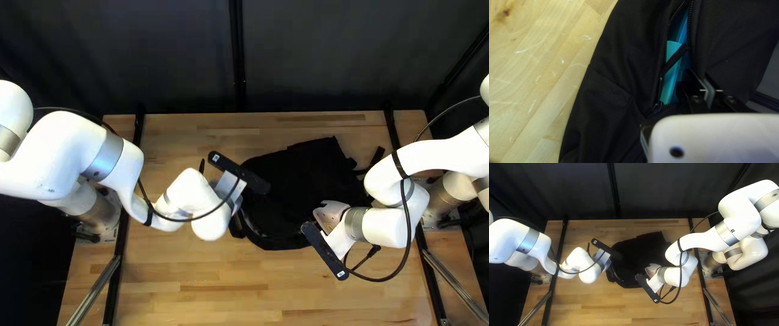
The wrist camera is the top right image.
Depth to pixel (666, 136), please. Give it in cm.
7.9 centimeters
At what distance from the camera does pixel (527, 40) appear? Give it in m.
0.174 meters
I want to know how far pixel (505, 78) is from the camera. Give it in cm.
17.6 centimeters
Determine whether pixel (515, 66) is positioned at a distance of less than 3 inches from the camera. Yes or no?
no
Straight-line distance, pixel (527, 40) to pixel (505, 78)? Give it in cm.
4.9 centimeters
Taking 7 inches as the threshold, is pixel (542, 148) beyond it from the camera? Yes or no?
yes
